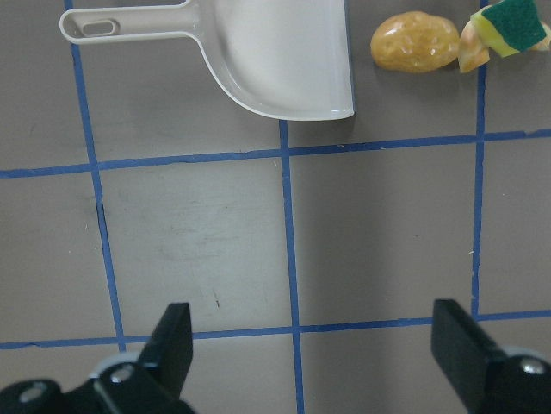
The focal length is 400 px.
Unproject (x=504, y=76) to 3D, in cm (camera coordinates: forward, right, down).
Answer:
(48.0, 26.5, -15.5)

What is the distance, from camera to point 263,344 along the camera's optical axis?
0.544 m

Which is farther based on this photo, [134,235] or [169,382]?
[134,235]

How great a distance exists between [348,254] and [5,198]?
44.3 centimetres

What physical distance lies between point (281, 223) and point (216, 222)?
0.083m

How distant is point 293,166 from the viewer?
0.499 m

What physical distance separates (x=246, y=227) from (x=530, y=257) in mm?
369

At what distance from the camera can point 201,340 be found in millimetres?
544

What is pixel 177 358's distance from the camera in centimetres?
12.4

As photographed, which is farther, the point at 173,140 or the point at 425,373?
the point at 425,373

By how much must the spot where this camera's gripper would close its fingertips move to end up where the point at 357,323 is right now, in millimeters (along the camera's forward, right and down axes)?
(379, 89, 119)

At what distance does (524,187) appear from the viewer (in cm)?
50.2

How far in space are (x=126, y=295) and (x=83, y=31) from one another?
321mm

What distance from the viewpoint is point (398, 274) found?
20.64 inches

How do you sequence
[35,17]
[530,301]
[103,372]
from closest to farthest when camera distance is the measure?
1. [103,372]
2. [35,17]
3. [530,301]

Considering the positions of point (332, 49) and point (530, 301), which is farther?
point (530, 301)

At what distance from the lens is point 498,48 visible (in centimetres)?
43.5

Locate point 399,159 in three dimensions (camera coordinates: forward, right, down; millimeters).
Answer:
(496, 143, -58)

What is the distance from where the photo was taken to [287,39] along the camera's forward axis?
18.39 inches

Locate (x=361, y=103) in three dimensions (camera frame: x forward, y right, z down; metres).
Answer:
(0.485, 0.094, -0.123)

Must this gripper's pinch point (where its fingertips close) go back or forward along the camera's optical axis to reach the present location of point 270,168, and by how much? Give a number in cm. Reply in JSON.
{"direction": "forward", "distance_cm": 34.0}

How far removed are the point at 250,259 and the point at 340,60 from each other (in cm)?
26.8

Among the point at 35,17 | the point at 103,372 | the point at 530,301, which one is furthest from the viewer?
the point at 530,301

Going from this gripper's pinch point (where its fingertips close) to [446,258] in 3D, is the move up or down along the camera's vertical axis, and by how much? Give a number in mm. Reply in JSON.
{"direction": "down", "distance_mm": 29}

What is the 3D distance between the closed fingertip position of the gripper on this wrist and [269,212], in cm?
35.3

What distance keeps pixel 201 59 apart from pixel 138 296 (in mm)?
313

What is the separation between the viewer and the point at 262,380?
1.820ft
